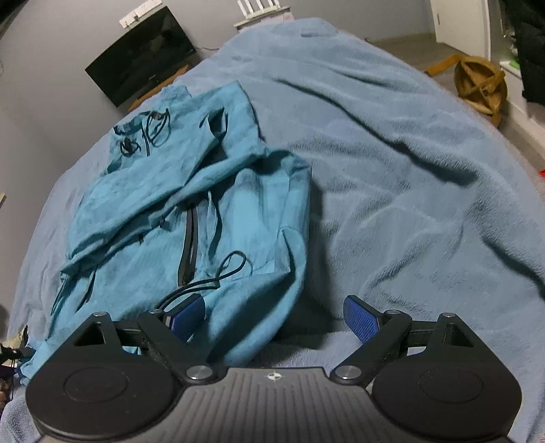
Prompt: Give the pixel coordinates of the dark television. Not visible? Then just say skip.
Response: [143, 55]

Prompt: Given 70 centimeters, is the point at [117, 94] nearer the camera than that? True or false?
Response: false

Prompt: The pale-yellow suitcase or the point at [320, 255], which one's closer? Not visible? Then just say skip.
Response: skip

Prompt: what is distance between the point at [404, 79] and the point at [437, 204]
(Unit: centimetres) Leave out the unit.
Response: 28.0

